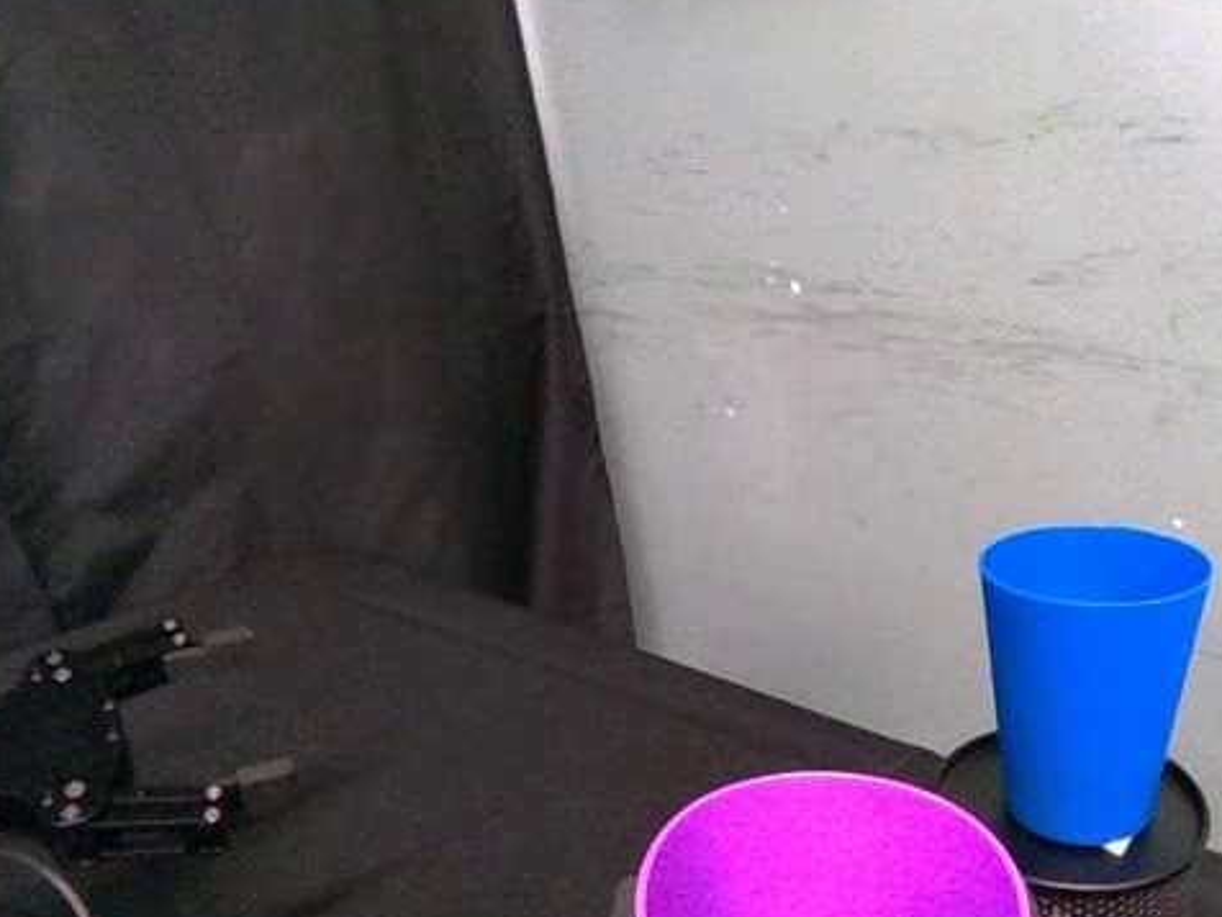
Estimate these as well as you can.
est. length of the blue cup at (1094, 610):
9.6 cm
